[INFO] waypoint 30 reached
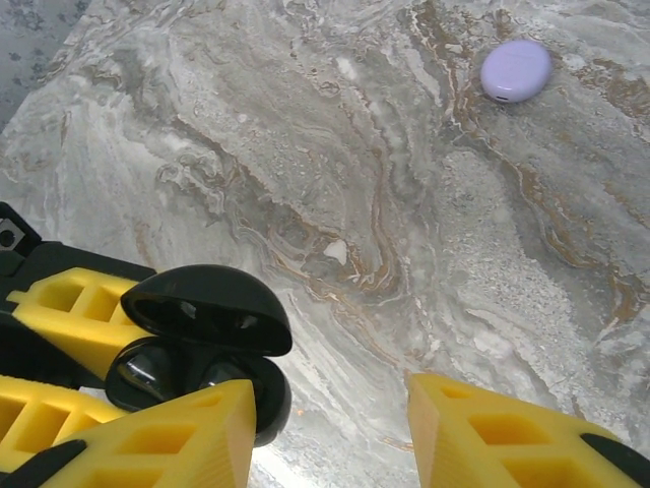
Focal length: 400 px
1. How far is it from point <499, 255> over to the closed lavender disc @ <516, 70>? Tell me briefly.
Somewhere around 142mm.
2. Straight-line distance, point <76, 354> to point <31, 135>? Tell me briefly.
533mm
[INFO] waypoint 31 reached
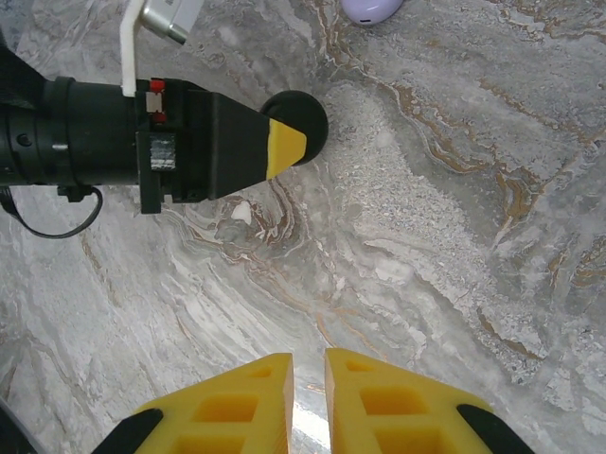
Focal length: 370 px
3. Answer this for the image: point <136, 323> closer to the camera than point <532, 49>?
No.
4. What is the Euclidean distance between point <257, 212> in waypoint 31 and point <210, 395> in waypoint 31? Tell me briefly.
Around 235mm.
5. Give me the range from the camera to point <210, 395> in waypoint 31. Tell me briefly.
Approximately 71mm.
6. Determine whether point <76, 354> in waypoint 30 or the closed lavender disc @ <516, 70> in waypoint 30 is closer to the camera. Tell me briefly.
It's point <76, 354> in waypoint 30.
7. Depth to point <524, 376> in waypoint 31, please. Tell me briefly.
Approximately 199mm.
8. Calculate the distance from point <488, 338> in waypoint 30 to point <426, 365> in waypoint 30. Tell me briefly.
Approximately 46mm.
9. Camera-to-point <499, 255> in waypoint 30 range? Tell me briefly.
Around 283mm.
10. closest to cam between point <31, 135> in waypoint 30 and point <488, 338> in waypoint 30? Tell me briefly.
The closer one is point <488, 338> in waypoint 30.
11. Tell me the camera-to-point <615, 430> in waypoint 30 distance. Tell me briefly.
Roughly 233mm from the viewpoint.
